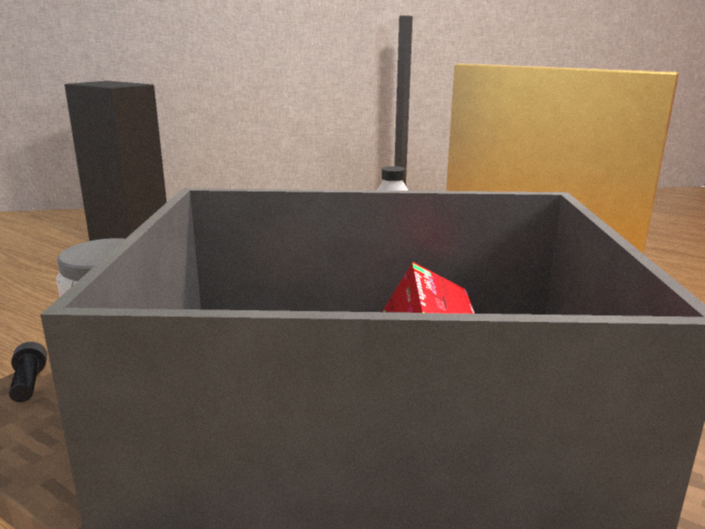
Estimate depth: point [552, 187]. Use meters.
2.147
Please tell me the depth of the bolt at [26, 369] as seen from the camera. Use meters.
0.574
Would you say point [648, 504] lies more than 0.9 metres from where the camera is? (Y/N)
N
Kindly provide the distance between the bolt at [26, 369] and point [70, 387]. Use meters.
0.242
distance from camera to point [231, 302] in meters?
0.671
